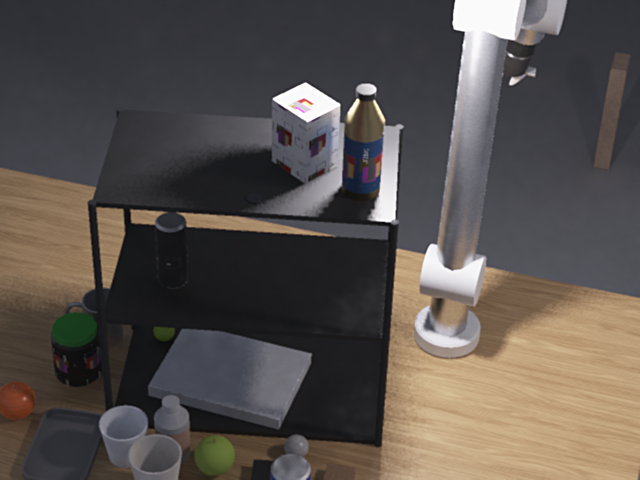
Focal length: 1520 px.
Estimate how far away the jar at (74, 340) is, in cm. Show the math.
True size ≈ 13.7 cm
Endpoints: (72, 312), (79, 386)
Apparent size = sqrt((79 - 72)^2 + (386 - 312)^2) = 74 px
Distance = focal length * true size / apparent size = 1520 * 13.7 / 74 = 281.4 cm
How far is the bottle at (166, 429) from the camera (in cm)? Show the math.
True size ≈ 5.9 cm
Endpoints: (155, 429), (189, 429)
Apparent size = 189 - 155 = 34 px
Distance = focal length * true size / apparent size = 1520 * 5.9 / 34 = 263.8 cm
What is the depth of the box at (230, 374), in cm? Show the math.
True size ≈ 25.9 cm
Endpoints: (165, 357), (296, 392)
Apparent size = sqrt((296 - 165)^2 + (392 - 357)^2) = 136 px
Distance = focal length * true size / apparent size = 1520 * 25.9 / 136 = 289.5 cm
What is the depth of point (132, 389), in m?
2.799
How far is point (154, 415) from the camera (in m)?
2.640
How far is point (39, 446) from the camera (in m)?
2.693
